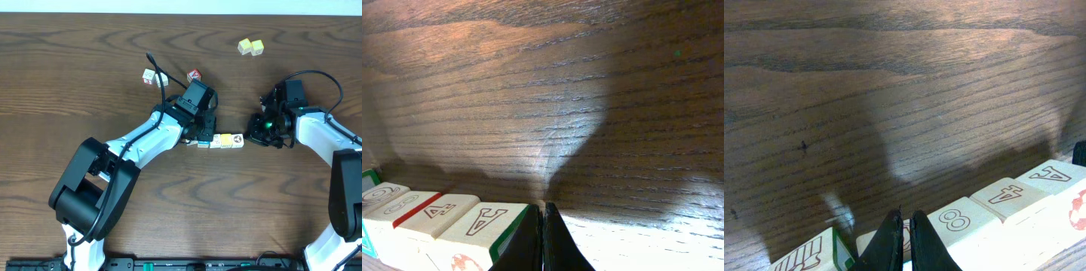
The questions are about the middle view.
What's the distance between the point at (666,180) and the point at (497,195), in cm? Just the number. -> 7.3
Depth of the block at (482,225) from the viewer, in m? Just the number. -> 0.099
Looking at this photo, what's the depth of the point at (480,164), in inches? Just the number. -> 4.5
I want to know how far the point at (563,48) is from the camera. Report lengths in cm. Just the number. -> 7.9
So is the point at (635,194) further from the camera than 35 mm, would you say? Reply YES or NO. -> YES.
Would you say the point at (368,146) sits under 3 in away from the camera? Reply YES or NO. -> NO.
